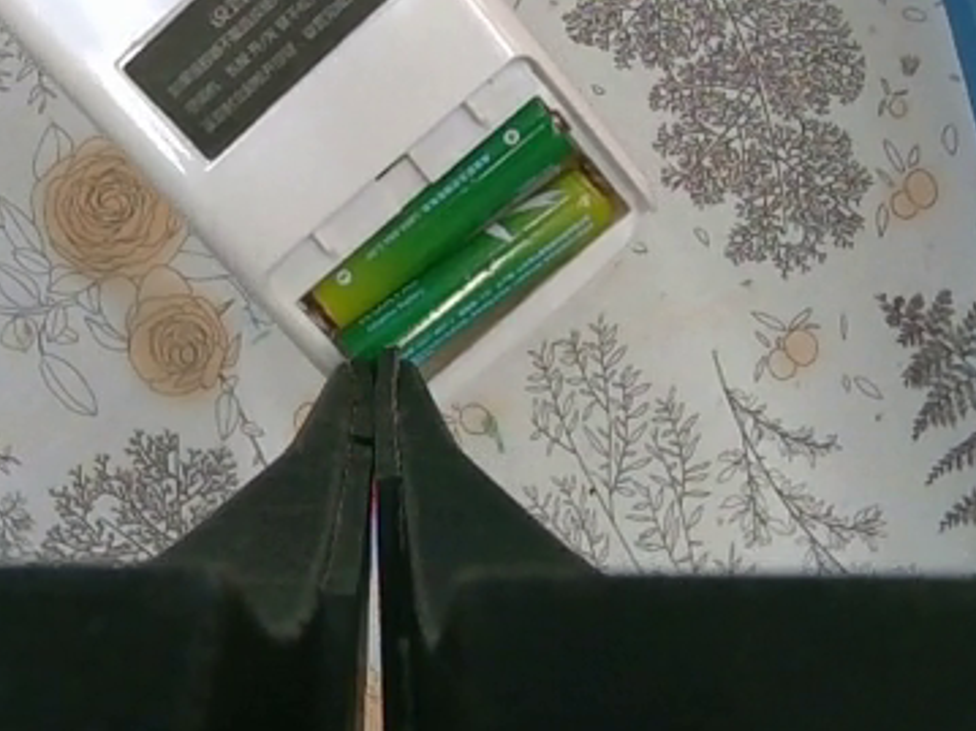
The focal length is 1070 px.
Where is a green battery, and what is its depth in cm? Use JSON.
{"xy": [528, 148], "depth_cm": 14.3}
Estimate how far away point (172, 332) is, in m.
0.28
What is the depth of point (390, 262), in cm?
14.6
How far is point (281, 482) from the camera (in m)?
0.10
